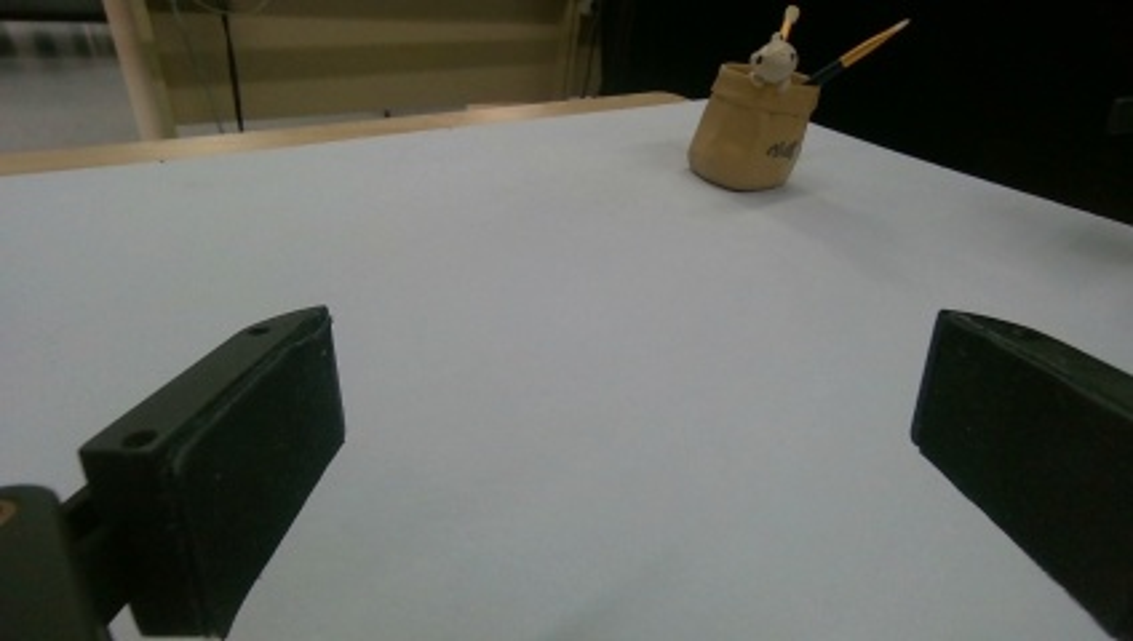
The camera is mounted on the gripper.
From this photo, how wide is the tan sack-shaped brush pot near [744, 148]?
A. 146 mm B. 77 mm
B. 77 mm
